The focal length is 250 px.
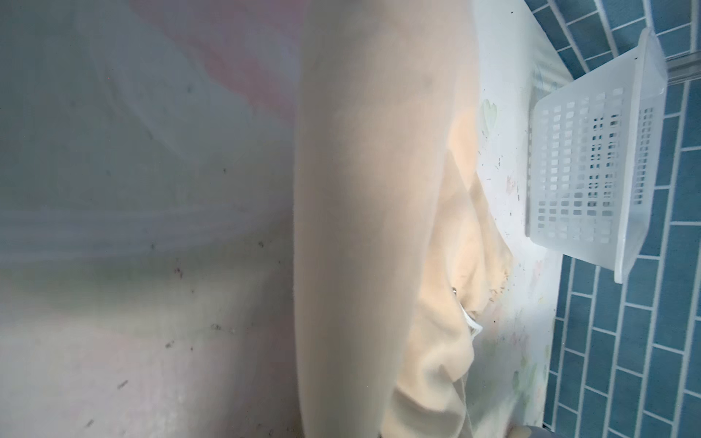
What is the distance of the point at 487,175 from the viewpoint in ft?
1.03

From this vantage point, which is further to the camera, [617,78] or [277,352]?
[617,78]

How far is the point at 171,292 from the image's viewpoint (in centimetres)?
11.9

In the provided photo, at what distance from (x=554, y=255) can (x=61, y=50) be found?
2.349 feet

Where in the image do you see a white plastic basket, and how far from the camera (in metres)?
[583, 171], 0.330 metres

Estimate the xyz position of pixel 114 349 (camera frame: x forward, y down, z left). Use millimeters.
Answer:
(109, 47, 101)

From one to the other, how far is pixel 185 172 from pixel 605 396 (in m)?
0.87

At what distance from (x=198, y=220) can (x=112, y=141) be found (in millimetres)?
43

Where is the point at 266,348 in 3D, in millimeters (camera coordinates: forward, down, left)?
(152, 65, 46)

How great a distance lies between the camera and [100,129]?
0.10m

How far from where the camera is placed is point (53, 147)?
0.306 feet

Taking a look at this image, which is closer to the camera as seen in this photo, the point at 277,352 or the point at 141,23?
the point at 141,23

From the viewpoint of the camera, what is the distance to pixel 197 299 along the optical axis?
0.415 feet

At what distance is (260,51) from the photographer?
0.13 metres

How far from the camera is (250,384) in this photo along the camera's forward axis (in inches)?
5.81

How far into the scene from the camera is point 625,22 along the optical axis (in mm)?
382

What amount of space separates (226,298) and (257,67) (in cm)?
11.9
